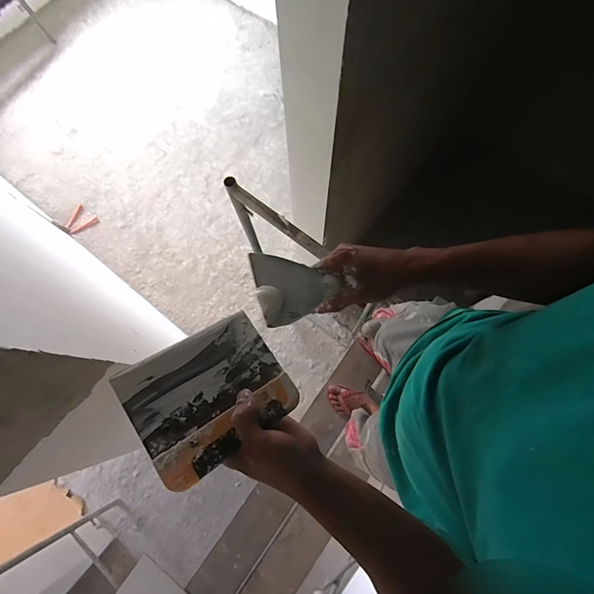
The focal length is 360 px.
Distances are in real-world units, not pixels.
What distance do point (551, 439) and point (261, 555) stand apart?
4.549 ft

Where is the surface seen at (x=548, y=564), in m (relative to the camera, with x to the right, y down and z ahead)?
(0.140, 0.149, 0.198)

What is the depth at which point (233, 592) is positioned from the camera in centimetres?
121.7

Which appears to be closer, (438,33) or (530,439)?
(530,439)

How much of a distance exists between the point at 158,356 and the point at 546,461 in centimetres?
32.4

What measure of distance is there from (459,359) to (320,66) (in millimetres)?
946

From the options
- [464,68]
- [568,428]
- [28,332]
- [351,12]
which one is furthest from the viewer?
[464,68]

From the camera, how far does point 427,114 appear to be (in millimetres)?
1126

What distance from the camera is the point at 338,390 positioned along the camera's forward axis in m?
1.36

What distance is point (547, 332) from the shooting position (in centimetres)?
30.0

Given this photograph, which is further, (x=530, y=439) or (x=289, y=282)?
(x=289, y=282)

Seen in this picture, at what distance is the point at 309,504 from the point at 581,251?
14.85 inches

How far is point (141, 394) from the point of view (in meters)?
0.33

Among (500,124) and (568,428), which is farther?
(500,124)

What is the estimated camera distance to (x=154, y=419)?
32.2 cm

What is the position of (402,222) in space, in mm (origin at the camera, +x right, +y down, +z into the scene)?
(510, -362, 1712)

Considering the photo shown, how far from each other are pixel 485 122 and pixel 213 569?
1.74 meters

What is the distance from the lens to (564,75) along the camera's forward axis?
887mm

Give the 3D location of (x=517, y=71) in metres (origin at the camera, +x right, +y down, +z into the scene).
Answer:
(0.571, -0.586, 0.921)

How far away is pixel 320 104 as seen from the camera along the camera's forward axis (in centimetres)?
114.3

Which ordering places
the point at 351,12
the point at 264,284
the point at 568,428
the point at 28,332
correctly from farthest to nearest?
1. the point at 351,12
2. the point at 28,332
3. the point at 264,284
4. the point at 568,428

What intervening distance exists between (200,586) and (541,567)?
140.1 centimetres

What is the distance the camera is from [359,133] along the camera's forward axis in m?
1.25
